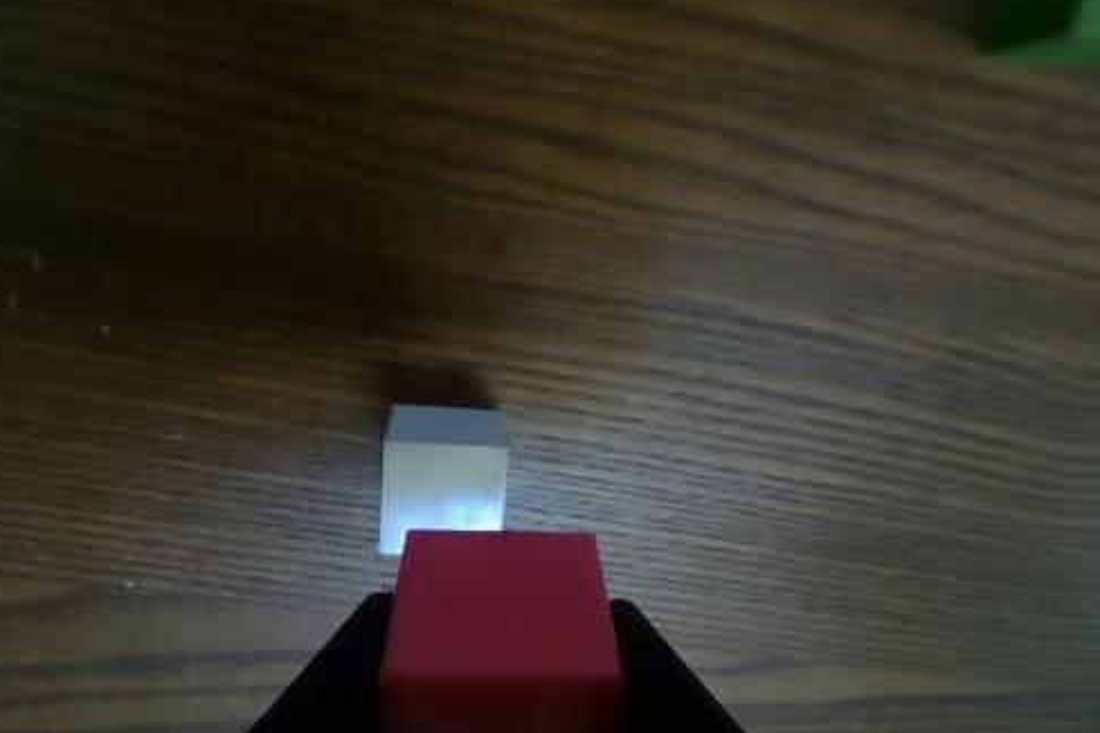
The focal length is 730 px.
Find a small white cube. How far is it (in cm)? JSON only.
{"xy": [444, 482], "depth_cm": 15.1}
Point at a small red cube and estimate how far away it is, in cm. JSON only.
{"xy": [500, 608], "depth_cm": 8.4}
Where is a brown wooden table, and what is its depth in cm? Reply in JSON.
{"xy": [59, 237], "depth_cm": 15.9}
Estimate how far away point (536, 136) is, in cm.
16.1
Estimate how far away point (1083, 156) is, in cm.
17.0
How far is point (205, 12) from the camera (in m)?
0.151
